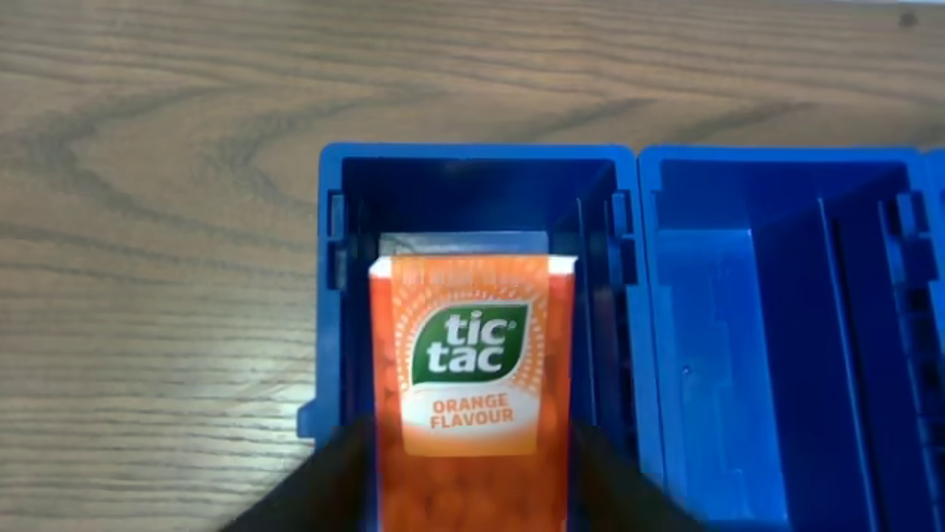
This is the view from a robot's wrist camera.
What's the fingertip-to-target distance if the target is the orange candy box near [468, 370]?
The orange candy box near [468, 370] is 21 millimeters away.

